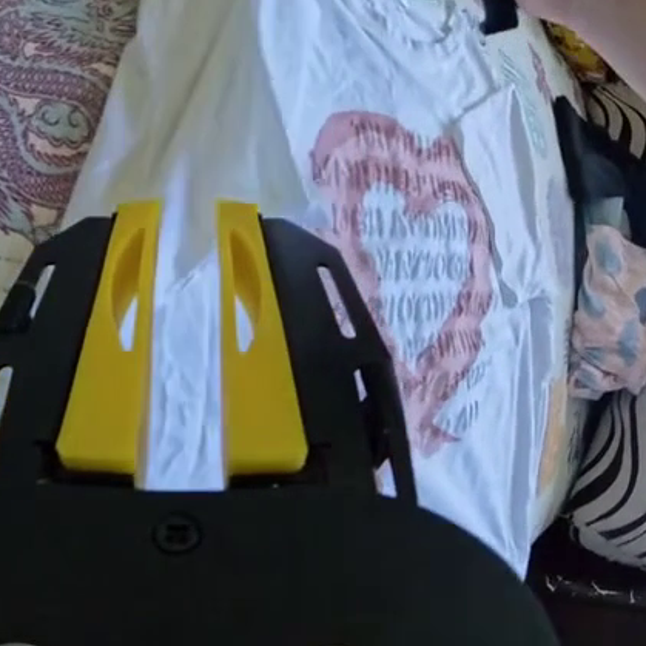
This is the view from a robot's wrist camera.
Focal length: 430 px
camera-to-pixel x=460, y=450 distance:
36.0 centimetres
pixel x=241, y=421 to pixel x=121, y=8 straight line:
20.3 centimetres
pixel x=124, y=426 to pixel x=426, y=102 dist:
33.3 centimetres
